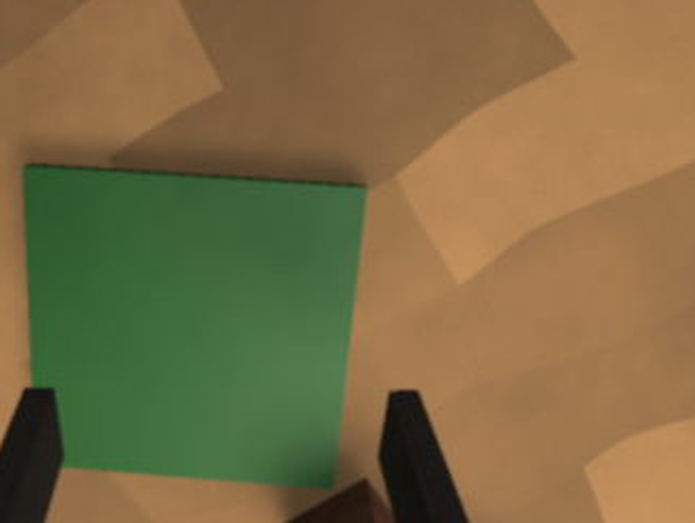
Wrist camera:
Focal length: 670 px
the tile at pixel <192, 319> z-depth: 180 mm
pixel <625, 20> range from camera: 177 mm
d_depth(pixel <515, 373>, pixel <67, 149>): 30 mm
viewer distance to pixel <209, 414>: 188 mm
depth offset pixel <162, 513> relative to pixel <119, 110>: 33 mm
